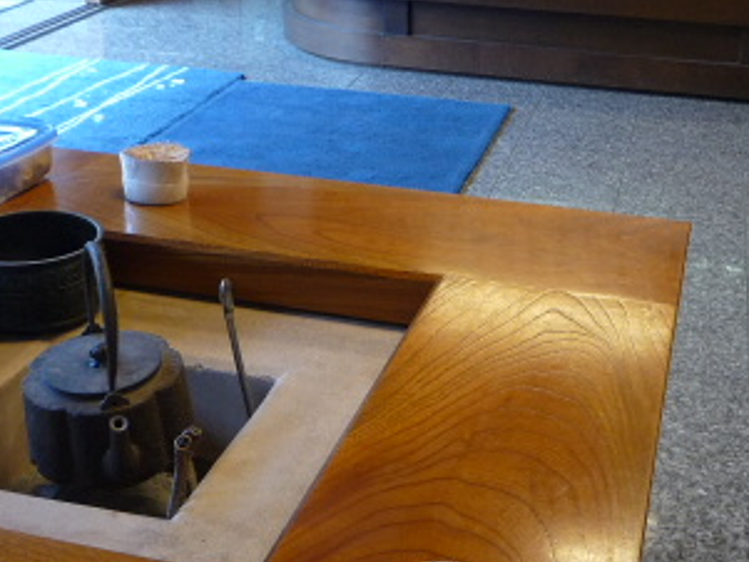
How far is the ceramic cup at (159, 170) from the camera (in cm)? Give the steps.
Edges: (121, 174), (189, 174)
Physical span: about 8.1 cm
Span in the image = 189 - 121 = 68 px
Focal length: about 1150 px
Distance = focal length * physical span / span in the image = 1150 * 8.1 / 68 = 137.0 cm
